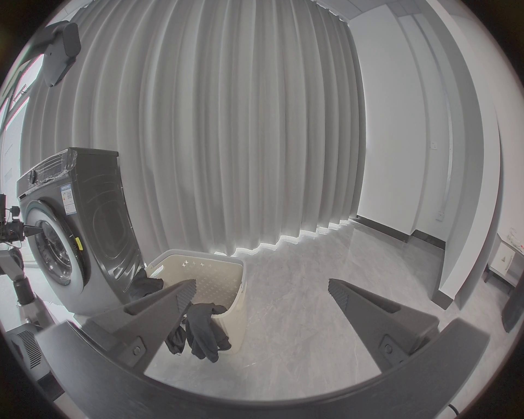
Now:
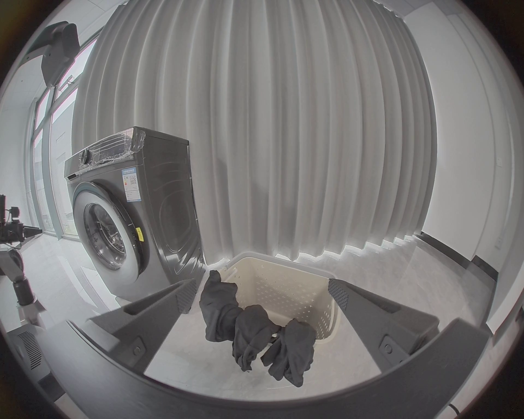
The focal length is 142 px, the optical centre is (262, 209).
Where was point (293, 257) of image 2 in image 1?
[230, 253]
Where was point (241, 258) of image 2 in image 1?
[167, 256]
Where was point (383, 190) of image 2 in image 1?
[309, 182]
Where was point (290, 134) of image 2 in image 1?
[211, 138]
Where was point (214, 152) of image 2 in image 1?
[143, 160]
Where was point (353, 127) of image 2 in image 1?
[273, 127]
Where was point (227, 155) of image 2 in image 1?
[153, 163]
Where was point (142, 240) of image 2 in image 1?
[81, 249]
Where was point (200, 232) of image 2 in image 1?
[137, 239]
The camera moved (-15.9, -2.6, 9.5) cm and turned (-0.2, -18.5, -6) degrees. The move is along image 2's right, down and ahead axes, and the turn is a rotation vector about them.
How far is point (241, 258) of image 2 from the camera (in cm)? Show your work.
Match in image 1: (167, 256)
Lens distortion: too large to triangulate
Estimated depth ≈ 53.6 cm
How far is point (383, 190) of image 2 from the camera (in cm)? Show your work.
Match in image 1: (309, 182)
Lens distortion: too large to triangulate
Estimated depth ≈ 90.7 cm
